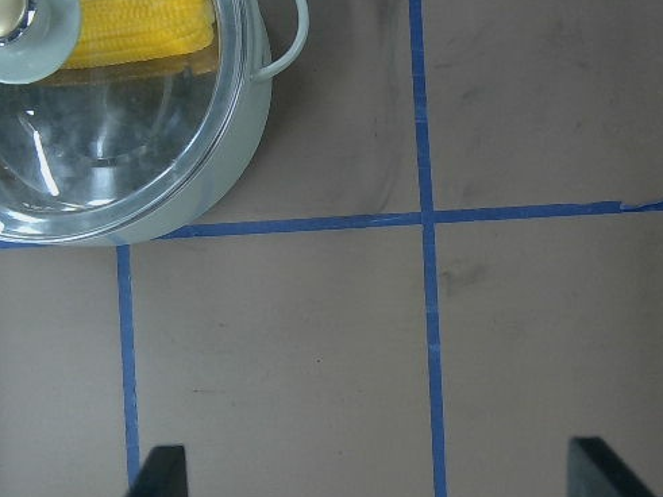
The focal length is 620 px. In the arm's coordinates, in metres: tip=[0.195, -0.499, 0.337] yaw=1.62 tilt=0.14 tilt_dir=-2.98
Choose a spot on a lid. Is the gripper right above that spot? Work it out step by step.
Lid: at (95, 157)
Where the gripper would land: (350, 315)
Gap right in the image ≈ -0.182 m
Gap up in the image ≈ 0.122 m
Image right, in the arm's axes = (cos(yaw), sin(yaw)) = (cos(1.62), sin(1.62)) = (-0.049, 0.999)
Image up, in the arm's axes = (-sin(yaw), cos(yaw)) = (-0.999, -0.049)
Move = gap right · image right + gap up · image up = -0.182 · (-0.049, 0.999) + 0.122 · (-0.999, -0.049) = (-0.113, -0.188) m
New position = tip + move = (0.195, -0.499) + (-0.113, -0.188) = (0.082, -0.687) m
Distance to move = √((-0.113)² + (-0.188)²) = 0.219 m
Lined up (within 0.02 m)? 0.219 ≥ 0.02, so no
